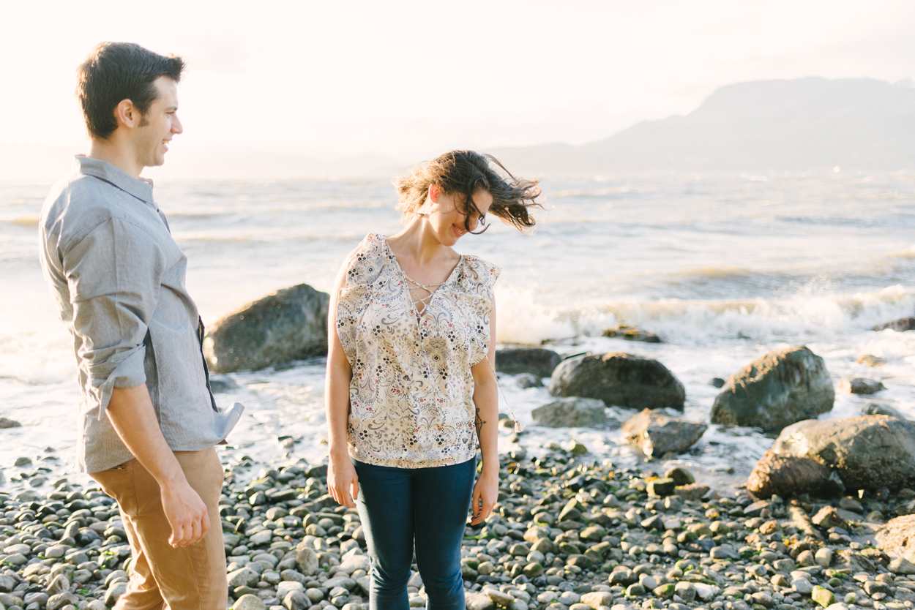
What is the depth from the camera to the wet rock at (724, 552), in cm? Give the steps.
Edges: (709, 552), (739, 554)
Actual size across the line of sight: about 19.8 cm
Size in the image = sqrt((739 - 709)^2 + (554 - 552)^2) = 30 px
Focal length: about 660 px
Depth = focal length * actual size / size in the image = 660 * 19.8 / 30 = 435.6 cm
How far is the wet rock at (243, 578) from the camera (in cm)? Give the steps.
Edges: (226, 577), (259, 576)
Actual size across the line of sight: about 18.8 cm
Size in the image = sqrt((259 - 226)^2 + (577 - 576)^2) = 33 px
Depth = focal length * actual size / size in the image = 660 * 18.8 / 33 = 376.0 cm
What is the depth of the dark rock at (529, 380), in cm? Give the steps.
Edges: (515, 381), (541, 378)
Actual size across the line of sight: about 32.5 cm
Size in the image = sqrt((541 - 515)^2 + (381 - 378)^2) = 26 px
Depth = focal length * actual size / size in the image = 660 * 32.5 / 26 = 825.0 cm
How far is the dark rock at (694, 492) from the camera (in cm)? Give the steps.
Edges: (674, 489), (710, 489)
Actual size across the line of sight: about 29.1 cm
Size in the image = 710 - 674 = 36 px
Depth = focal length * actual size / size in the image = 660 * 29.1 / 36 = 533.5 cm
